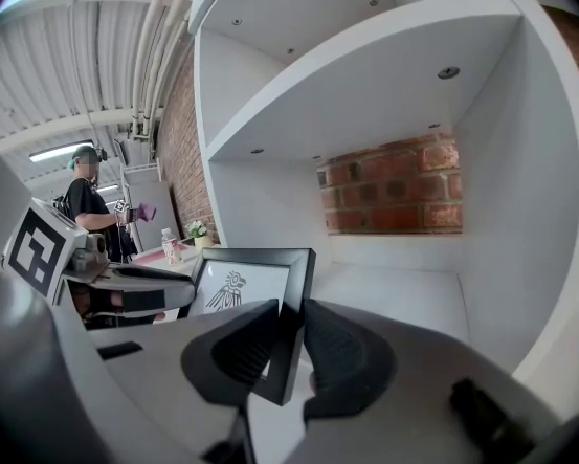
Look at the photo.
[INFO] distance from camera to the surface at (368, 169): 327 mm
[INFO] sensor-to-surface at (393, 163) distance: 287 mm
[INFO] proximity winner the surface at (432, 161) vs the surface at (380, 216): The surface at (432, 161)
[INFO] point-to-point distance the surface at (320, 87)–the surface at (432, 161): 319 mm
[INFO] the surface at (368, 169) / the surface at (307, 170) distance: 152 mm
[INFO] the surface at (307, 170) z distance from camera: 296 mm
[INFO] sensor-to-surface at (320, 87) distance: 70 mm
